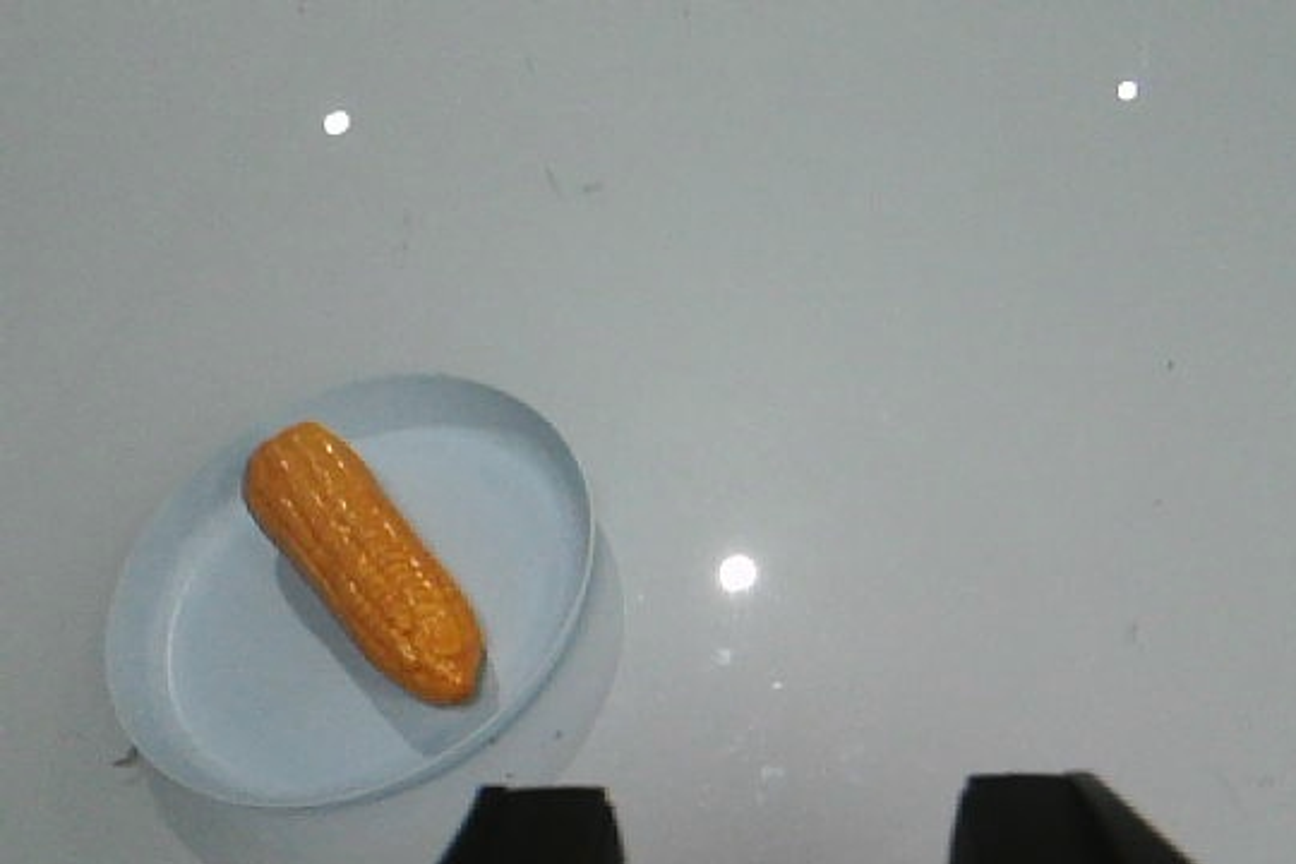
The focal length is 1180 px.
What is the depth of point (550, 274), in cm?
53.9
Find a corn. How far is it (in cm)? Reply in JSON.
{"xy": [313, 493], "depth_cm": 42.8}
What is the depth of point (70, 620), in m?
0.47
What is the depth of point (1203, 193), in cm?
50.8
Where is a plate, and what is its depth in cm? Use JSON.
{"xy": [248, 697], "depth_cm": 43.4}
